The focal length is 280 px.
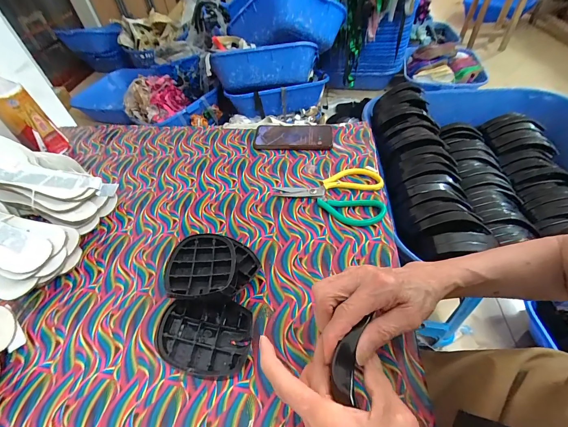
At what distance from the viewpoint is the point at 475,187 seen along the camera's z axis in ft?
2.16

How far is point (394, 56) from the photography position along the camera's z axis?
2189 millimetres

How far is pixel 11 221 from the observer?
412mm

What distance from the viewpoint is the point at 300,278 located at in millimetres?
388

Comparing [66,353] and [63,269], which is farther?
[63,269]

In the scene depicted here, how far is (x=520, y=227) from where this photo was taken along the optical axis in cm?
57.6

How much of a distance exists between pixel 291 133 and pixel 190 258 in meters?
0.36

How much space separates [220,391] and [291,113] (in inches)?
66.16

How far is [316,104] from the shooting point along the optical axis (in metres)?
1.80

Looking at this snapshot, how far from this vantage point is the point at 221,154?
1.923 feet

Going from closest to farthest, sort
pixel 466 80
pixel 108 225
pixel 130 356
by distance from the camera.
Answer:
1. pixel 130 356
2. pixel 108 225
3. pixel 466 80

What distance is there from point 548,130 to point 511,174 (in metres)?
0.19

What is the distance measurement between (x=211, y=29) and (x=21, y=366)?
2.41 m

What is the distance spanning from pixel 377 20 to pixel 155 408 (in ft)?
8.09

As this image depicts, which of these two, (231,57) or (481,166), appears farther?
(231,57)

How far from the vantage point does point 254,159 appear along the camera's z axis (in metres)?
0.57

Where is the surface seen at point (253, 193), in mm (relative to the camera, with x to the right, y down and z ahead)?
(-54, -36, 501)

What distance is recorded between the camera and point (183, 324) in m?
0.34

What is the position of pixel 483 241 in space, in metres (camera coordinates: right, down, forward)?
(0.319, 0.045, 0.445)

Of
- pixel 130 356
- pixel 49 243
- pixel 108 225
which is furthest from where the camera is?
pixel 108 225

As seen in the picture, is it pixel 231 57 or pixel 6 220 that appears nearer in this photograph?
pixel 6 220

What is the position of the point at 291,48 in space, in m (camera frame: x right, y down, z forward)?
(0.040, -0.928, 1.574)

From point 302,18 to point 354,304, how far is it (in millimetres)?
1838
